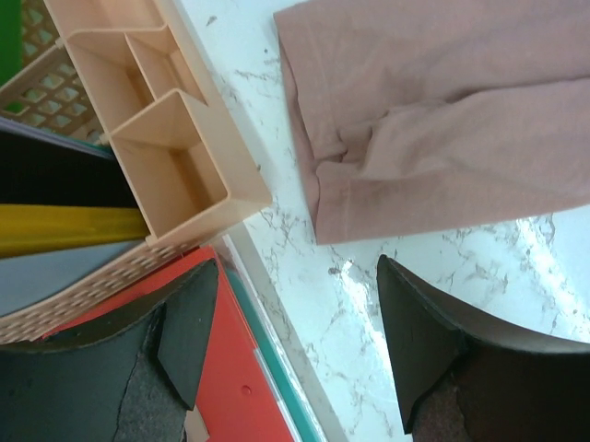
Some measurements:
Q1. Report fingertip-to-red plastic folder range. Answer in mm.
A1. 187 millimetres in a straight line.

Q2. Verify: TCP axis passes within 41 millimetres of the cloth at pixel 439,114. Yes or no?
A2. no

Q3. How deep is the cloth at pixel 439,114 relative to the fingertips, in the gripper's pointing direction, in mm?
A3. Roughly 137 millimetres.

